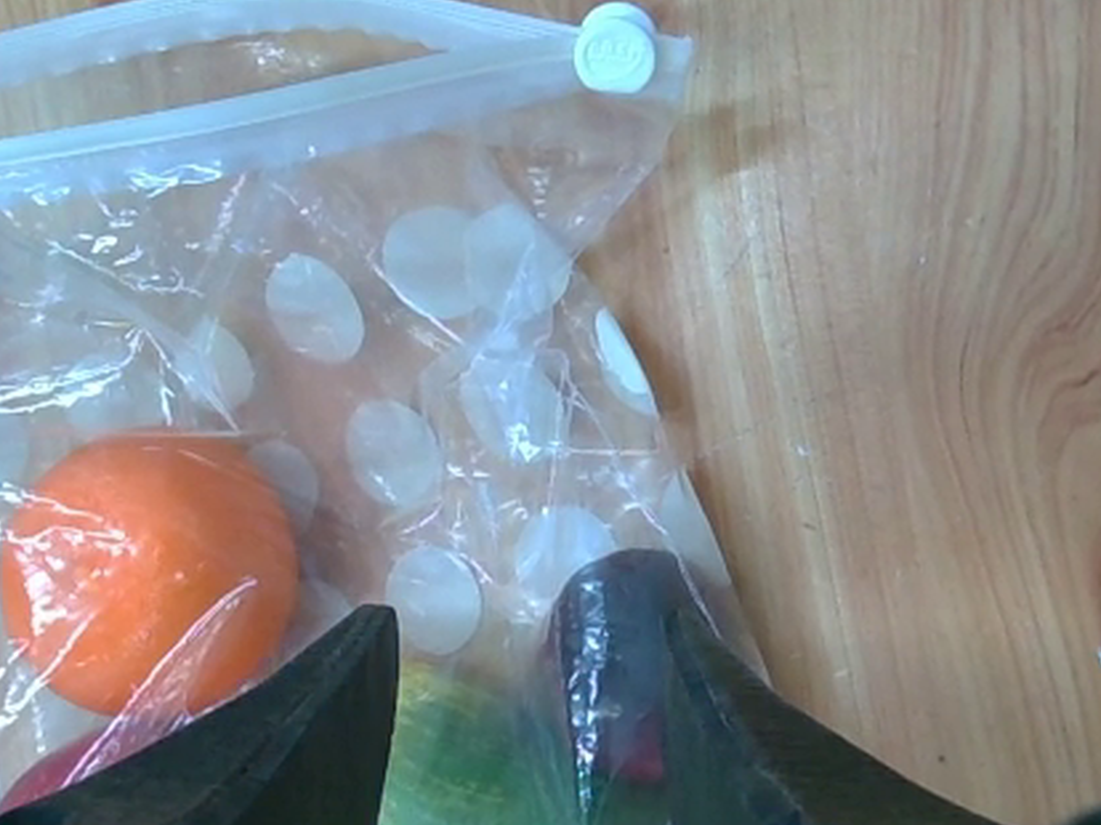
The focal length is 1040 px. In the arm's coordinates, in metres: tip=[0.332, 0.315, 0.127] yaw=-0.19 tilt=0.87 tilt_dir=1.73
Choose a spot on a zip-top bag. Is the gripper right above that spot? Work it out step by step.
Zip-top bag: pixel (339, 323)
Where the gripper would land: (683, 566)
Gap right in the image ≈ -0.106 m
Gap up in the image ≈ 0.059 m
Image right, in the arm's axes = (cos(yaw), sin(yaw)) = (cos(-0.19), sin(-0.19)) = (0.982, -0.189)
Image up, in the arm's axes = (-sin(yaw), cos(yaw)) = (0.189, 0.982)
Move = gap right × image right + gap up × image up = -0.106 × (0.982, -0.189) + 0.059 × (0.189, 0.982) = (-0.093, 0.078) m
Target = tip + move = (0.332, 0.315) + (-0.093, 0.078) = (0.239, 0.393) m
Length of the move = √((-0.093)² + 0.078²) = 0.121 m
Lined up (within 0.02 m)? 0.121 ≥ 0.02, so no
